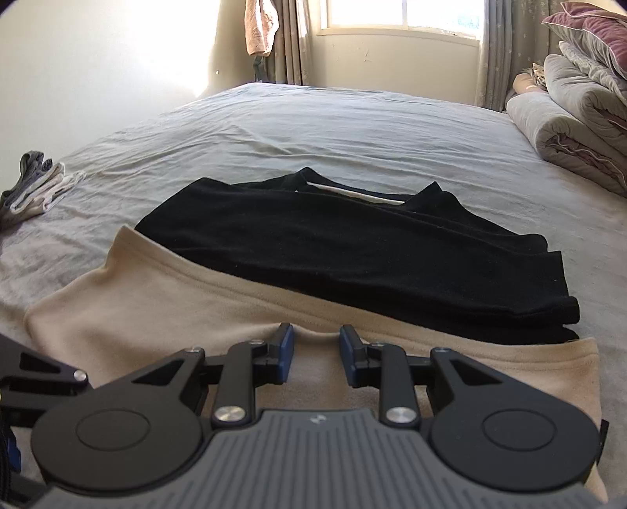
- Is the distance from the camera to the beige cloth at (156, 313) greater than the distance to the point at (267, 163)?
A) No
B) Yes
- A
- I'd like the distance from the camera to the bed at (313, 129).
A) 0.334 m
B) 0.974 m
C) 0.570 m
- C
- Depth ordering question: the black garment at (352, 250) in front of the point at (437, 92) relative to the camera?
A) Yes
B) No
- A
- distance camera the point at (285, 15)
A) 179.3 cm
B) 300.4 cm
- A
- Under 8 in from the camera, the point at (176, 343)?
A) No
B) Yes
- B
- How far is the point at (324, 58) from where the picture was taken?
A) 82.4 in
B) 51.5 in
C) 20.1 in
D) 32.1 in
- A
